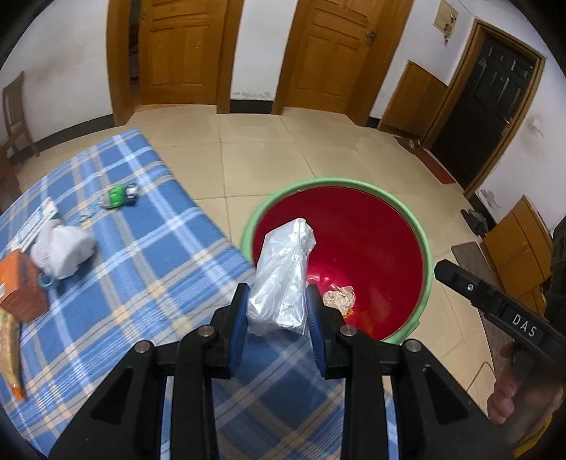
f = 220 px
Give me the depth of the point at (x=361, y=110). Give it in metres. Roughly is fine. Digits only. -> 1.80
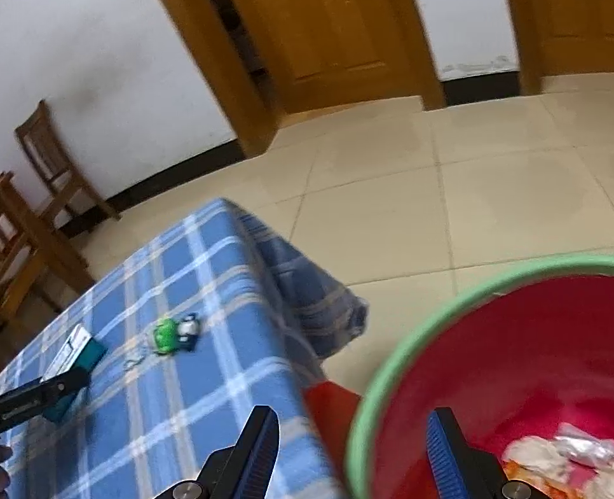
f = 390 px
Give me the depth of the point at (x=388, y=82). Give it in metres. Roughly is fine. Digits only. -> 1.80
